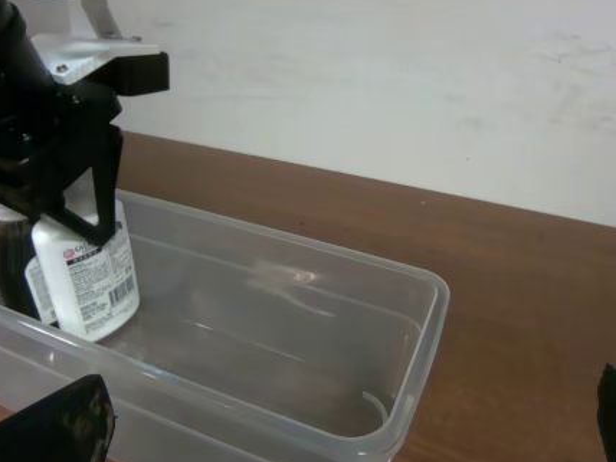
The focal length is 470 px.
Question: What is the distance between the camera and the spot at [586, 420]?
Answer: 0.087 metres, roughly.

Question: Would the spot at [439, 46] be more than 0.39 metres from the camera in this shot? Reply YES or NO.
Answer: YES

Question: The spot at [78, 251] is further than the spot at [32, 373] by how much?
Answer: About 0.055 metres.

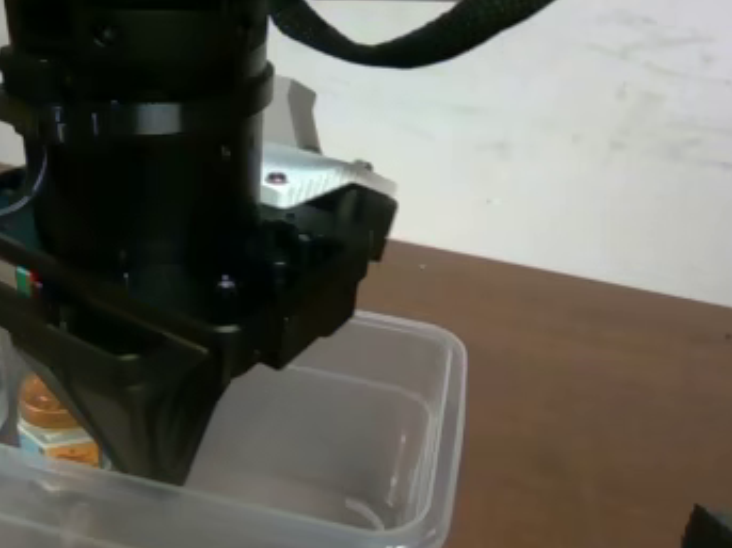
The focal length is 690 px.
Question: What is the distance between the camera and the spot at [133, 109]?
Answer: 0.134 metres, roughly.

Question: Would the spot at [504, 152] be more than 1 metre from the camera in this shot? Reply YES or NO.
Answer: NO

Question: The spot at [402, 412] is further than the spot at [16, 111] by how much?
Answer: About 0.138 metres.

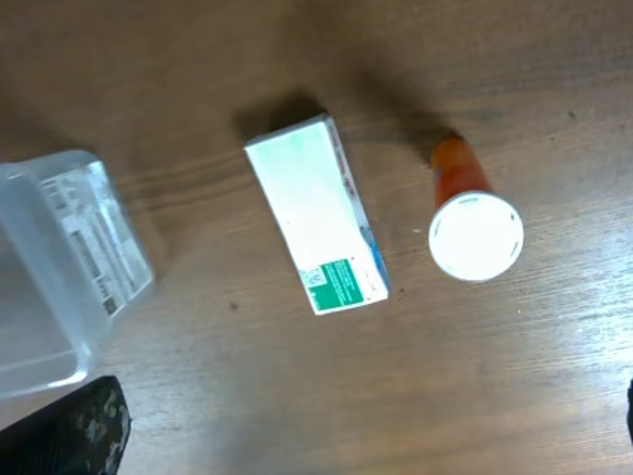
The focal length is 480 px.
Question: What is the distance between the camera and the spot at [105, 90]?
Answer: 0.331 metres, roughly.

Question: Would the spot at [599, 236] be more than 0.2 metres from the camera in this shot? Reply YES or NO.
Answer: YES

